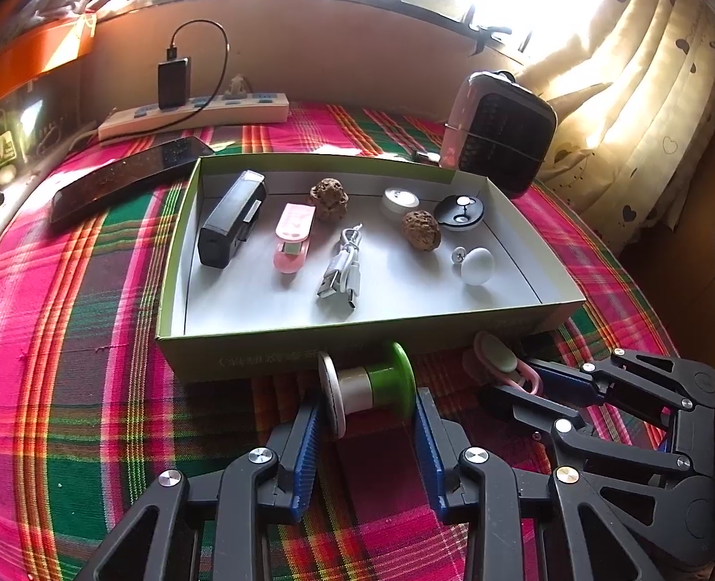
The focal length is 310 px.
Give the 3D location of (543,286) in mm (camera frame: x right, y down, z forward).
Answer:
(139, -6, 203)

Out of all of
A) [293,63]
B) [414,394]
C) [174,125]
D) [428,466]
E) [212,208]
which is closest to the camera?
[428,466]

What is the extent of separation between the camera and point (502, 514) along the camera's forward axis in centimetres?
4.9

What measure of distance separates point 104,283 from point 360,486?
6.91 inches

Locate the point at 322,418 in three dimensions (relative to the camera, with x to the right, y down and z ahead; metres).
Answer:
(-0.013, 0.046, 0.106)

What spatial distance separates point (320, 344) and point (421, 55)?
542mm

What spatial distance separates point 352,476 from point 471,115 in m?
0.305

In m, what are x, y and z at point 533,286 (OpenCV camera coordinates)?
(0.136, -0.006, 0.212)

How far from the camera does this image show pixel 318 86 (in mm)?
435

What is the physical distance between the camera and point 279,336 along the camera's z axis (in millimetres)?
103

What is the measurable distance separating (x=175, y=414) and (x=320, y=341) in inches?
2.78

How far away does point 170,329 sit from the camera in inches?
4.05

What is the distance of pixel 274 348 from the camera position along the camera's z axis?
0.353ft

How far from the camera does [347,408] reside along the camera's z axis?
10.3 cm

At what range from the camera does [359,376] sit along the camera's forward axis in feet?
0.354

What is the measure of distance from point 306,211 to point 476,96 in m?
0.211

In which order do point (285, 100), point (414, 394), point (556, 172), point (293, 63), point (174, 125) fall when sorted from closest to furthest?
1. point (414, 394)
2. point (174, 125)
3. point (285, 100)
4. point (293, 63)
5. point (556, 172)

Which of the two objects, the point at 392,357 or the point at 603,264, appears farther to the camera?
the point at 603,264

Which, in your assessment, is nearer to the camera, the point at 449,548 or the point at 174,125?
the point at 449,548

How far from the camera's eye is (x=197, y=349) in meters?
0.095

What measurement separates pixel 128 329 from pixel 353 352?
4.53 inches

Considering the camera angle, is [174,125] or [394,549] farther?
[174,125]

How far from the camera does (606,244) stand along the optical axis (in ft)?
2.278
